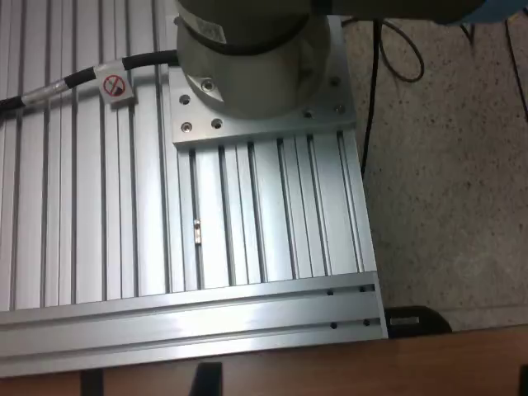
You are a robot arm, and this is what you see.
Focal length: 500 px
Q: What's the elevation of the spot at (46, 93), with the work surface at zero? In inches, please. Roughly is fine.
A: 1 inch.
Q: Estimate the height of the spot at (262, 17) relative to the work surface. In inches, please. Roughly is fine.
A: 6 inches.
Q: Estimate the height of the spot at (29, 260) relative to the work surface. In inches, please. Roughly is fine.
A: 0 inches.
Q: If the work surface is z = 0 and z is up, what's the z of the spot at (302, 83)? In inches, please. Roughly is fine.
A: 2 inches.
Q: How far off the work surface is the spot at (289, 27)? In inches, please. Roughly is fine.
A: 5 inches.
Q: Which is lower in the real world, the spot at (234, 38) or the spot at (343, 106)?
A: The spot at (343, 106).
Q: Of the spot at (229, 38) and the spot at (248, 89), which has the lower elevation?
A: The spot at (248, 89).
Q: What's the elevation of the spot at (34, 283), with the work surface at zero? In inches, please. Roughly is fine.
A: 0 inches.
